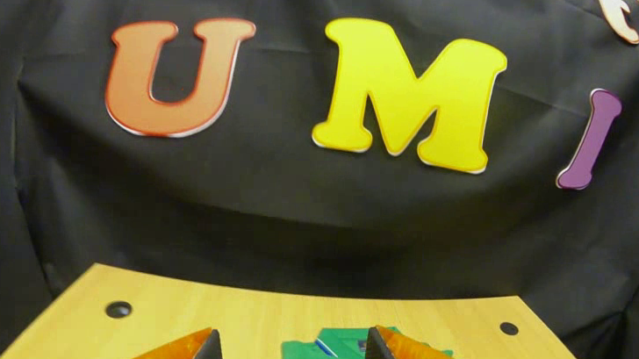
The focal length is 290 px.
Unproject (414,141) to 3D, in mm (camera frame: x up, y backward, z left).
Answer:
(71, -423, -148)

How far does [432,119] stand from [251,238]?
36.5cm

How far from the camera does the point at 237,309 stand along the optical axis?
410 mm

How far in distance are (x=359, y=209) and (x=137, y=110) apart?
405mm

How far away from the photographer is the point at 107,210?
0.402 m

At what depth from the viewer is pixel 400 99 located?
1.295 ft

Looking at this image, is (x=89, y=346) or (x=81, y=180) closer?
(x=89, y=346)

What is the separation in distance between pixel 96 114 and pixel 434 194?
59.7cm

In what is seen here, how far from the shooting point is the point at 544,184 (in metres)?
0.447

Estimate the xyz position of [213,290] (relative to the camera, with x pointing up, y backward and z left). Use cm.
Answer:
(-22.3, -44.4, 19.3)

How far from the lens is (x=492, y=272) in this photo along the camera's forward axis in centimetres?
53.2

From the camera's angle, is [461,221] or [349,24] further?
[461,221]

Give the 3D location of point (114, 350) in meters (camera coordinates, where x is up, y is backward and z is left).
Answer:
(-0.255, -0.243, 0.292)

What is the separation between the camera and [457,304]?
0.482 metres

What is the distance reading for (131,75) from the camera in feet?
1.145

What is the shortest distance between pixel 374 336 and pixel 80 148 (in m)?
0.532

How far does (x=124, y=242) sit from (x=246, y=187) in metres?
0.277

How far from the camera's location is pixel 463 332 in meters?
0.386

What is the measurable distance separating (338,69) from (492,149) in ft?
0.977

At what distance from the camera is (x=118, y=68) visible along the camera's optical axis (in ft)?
1.116

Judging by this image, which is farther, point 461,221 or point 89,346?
point 461,221
